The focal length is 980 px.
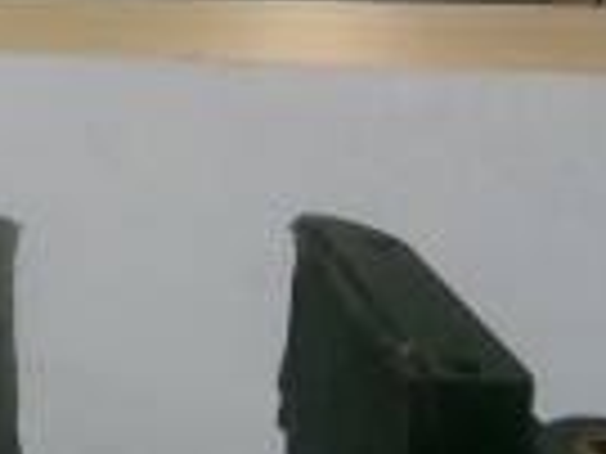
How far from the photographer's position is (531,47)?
42.5cm

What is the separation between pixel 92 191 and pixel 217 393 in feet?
0.309

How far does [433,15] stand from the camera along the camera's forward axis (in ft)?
1.472

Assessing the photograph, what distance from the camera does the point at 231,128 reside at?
33.4 cm

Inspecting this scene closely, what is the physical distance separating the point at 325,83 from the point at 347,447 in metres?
0.283

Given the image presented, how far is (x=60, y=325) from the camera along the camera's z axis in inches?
9.92

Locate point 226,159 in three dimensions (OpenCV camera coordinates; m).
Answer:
(-0.025, -0.022, 0.318)

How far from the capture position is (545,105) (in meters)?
0.349

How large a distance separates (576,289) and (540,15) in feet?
0.677

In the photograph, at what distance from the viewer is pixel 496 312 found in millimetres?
266

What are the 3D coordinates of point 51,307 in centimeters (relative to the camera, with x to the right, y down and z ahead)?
(-6.8, 2.2, 25.7)

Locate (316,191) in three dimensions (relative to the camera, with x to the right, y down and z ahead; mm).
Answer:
(3, -11, 306)

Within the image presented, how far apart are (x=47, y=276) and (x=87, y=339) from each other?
0.029m

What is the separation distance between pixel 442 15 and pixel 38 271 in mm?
245

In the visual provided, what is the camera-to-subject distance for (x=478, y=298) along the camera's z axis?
269 mm

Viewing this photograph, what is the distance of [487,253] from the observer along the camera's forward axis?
0.285 metres

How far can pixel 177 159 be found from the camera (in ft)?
1.039

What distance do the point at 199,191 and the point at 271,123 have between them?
1.80 inches
